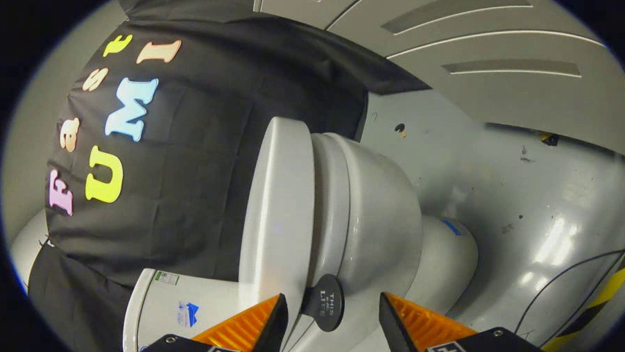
Measured from the camera, the white cistern located at <175, 305> is 34.0 cm away.
Going straight from the white cistern located at <175, 305> to pixel <214, 73> covers 101.9 cm.
Pixel <519, 230> appears at a camera distance of 28.3 cm.
Pixel <313, 77> appears at a camera distance of 98.2 cm.
From the camera's viewpoint, the closer of pixel <412, 85> and pixel <204, 154> is pixel <412, 85>.
Relative to the camera, pixel <214, 73> sits at a depth of 88.6 cm.
